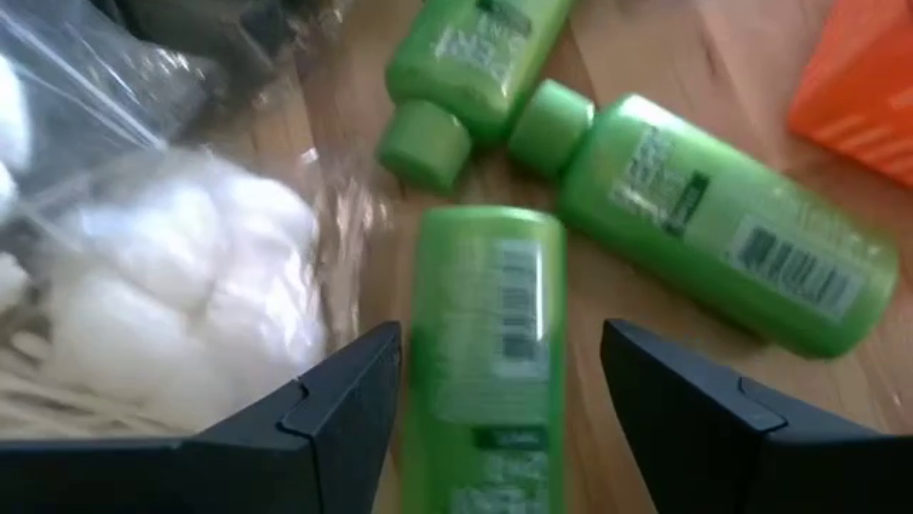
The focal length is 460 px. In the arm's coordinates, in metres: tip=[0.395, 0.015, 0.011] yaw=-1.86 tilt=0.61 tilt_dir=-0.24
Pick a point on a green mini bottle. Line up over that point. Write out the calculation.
Green mini bottle: pixel (471, 56)
Going straight down, the gripper lands at: (510, 333)
Gap right in the picture ≈ -0.010 m
Gap up in the picture ≈ 0.067 m
Picture right, in the arm's axes = (cos(yaw), sin(yaw)) = (cos(-1.86), sin(-1.86)) = (-0.285, -0.958)
Picture up, in the arm's axes = (-sin(yaw), cos(yaw)) = (0.958, -0.285)
Move = gap right × picture right + gap up × picture up = -0.010 × (-0.285, -0.958) + 0.067 × (0.958, -0.285) = (0.067, -0.010) m
New position = tip + move = (0.395, 0.015) + (0.067, -0.010) = (0.462, 0.005) m
Distance to move = √(0.067² + (-0.010)²) = 0.068 m
Lined up before the move (within 0.02 m)? 0.068 ≥ 0.02, so no
